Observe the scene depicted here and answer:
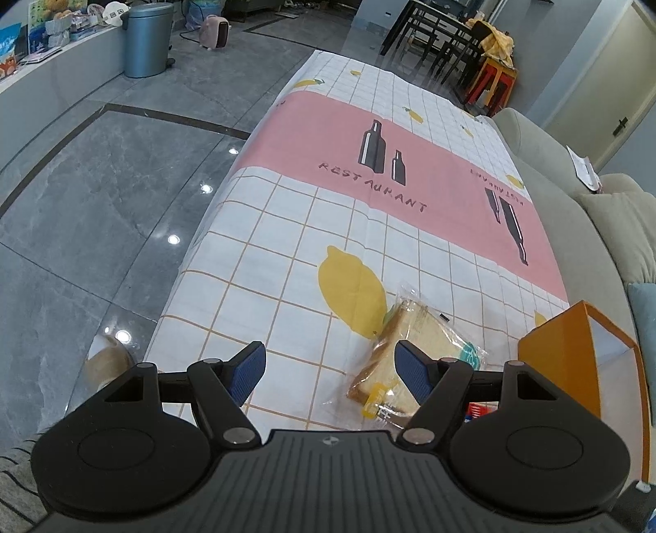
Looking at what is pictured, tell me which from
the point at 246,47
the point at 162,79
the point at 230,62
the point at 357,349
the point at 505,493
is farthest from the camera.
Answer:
the point at 246,47

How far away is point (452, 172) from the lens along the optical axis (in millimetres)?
486

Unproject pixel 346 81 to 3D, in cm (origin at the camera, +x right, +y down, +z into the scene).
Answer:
(3.6, -42.6, 57.9)

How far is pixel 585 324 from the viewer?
0.226 metres

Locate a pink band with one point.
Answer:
[369, 172]

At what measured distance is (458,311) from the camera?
1.034 ft

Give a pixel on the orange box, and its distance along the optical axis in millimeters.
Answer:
(574,353), 227 millimeters

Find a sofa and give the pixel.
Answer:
(574, 197)

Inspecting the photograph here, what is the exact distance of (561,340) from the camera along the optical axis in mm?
253

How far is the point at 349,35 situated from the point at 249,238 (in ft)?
10.530

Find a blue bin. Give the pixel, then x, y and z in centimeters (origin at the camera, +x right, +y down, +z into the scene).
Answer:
(147, 41), at (-79.8, -102.3, 86.1)

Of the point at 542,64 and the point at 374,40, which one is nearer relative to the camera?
the point at 542,64

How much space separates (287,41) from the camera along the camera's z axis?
172.9cm

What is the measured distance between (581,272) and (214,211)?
2.299 feet

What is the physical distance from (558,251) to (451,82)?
2874 millimetres

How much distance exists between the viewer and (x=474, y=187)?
48.7cm

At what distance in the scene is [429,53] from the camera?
295.4cm

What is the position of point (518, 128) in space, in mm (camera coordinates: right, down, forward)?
(628, -491, 794)

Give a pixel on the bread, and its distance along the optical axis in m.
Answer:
[428, 335], 0.245 m

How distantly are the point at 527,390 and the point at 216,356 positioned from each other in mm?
203

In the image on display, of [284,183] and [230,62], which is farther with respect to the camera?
[230,62]

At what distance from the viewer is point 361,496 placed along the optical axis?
44 millimetres
